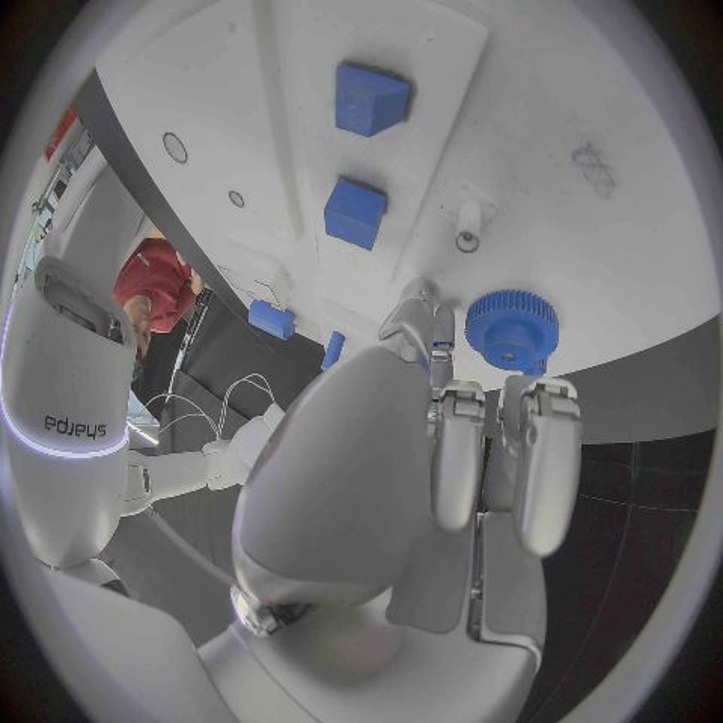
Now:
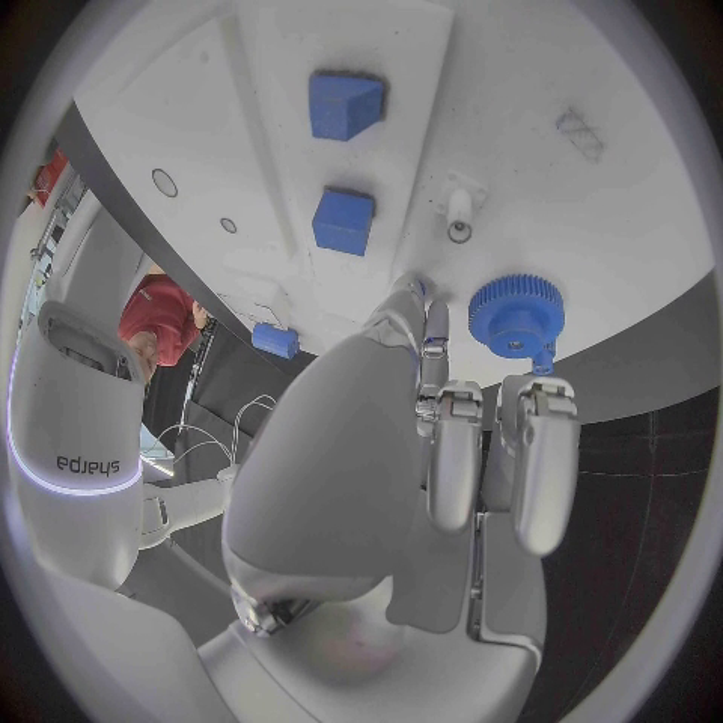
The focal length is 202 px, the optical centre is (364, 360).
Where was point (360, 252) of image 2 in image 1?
[369, 246]
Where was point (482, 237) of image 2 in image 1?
[488, 250]
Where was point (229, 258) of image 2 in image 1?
[234, 232]
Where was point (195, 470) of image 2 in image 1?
[180, 441]
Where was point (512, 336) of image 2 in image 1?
[506, 348]
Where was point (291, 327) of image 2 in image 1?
[289, 309]
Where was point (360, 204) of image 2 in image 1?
[373, 199]
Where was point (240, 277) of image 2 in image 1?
[242, 253]
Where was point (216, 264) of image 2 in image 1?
[219, 236]
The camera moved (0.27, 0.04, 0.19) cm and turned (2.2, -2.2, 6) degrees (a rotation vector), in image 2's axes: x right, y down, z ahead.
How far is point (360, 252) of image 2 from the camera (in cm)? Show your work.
Same point in image 1: (369, 246)
Lens distortion: too large to triangulate
Depth by eye ≈ 7.8 cm
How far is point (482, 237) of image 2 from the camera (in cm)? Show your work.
Same point in image 1: (488, 250)
Lens distortion: too large to triangulate
Depth by eye ≈ 7.9 cm
